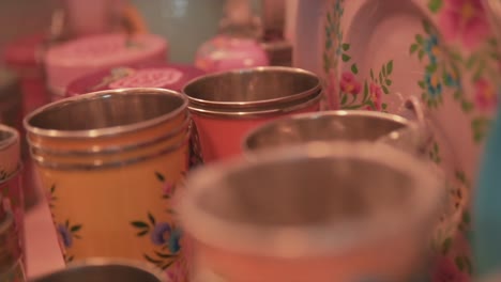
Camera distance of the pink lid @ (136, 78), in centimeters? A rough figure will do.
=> Estimated at 60 cm.
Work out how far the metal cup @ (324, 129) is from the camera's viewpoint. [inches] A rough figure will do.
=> Maybe 17 in.
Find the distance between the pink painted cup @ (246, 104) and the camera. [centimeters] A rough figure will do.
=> Close to 47 cm.
